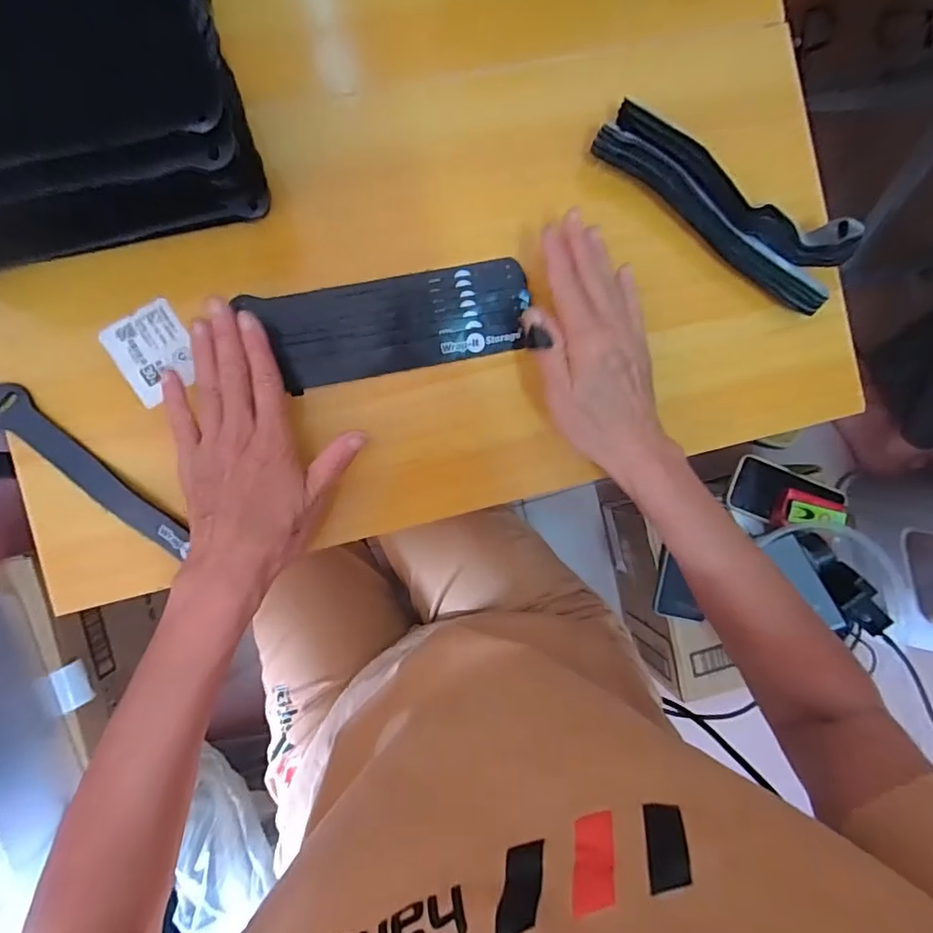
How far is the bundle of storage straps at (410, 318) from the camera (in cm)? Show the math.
Edge pixels: (231, 302), (550, 345)
Physical size ≈ 22.2 cm
Apparent size = √((550 - 231)² + (345 - 302)²) = 322 px
Focal length ≈ 540 px
Depth = focal length · physical size / apparent size = 540 · 22.2 / 322 = 37.2 cm
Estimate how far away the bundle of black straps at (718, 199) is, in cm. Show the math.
Edge pixels: (592, 139), (837, 268)
Physical size ≈ 19.4 cm
Apparent size = √((837 - 592)² + (268 - 139)²) = 277 px
Depth = focal length · physical size / apparent size = 540 · 19.4 / 277 = 37.8 cm
